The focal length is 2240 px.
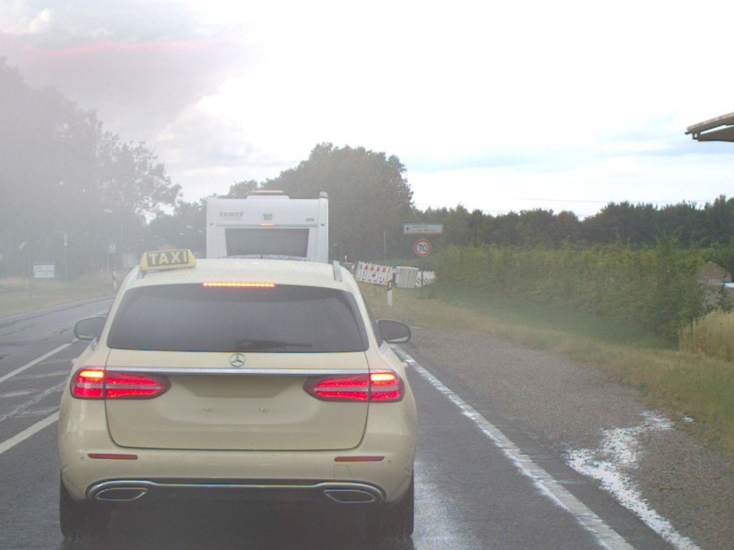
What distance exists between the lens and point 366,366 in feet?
35.1

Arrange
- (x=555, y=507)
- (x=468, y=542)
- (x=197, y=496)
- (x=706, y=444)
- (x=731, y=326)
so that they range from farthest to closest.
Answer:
1. (x=731, y=326)
2. (x=706, y=444)
3. (x=555, y=507)
4. (x=468, y=542)
5. (x=197, y=496)

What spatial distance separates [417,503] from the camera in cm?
1093

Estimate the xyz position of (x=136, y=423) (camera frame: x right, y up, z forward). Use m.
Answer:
(-1.10, -0.70, 10.61)

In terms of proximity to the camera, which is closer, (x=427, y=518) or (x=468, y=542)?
(x=427, y=518)

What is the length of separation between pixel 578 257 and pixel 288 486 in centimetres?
5161

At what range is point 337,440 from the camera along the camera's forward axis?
34.9 feet

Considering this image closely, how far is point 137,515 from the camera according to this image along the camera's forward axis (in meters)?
10.8

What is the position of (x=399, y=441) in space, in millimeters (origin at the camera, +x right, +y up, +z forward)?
(154, -786, 10654)

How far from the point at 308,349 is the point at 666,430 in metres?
9.61

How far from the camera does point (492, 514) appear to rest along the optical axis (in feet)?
42.8

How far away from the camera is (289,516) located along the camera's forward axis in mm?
10668

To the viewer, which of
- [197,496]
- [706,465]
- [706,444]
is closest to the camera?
[197,496]

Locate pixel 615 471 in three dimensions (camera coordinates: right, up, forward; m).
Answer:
(1.78, -1.40, 16.08)

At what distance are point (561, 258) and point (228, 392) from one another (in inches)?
2191

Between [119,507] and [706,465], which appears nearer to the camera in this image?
[119,507]

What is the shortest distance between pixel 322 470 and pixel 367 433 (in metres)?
0.29

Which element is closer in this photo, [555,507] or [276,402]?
[276,402]

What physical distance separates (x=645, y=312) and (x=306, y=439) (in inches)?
1503

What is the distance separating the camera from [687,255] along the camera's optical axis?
44.0m

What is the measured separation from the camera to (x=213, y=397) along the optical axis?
10649mm

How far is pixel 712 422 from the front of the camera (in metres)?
20.4

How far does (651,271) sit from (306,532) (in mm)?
38955
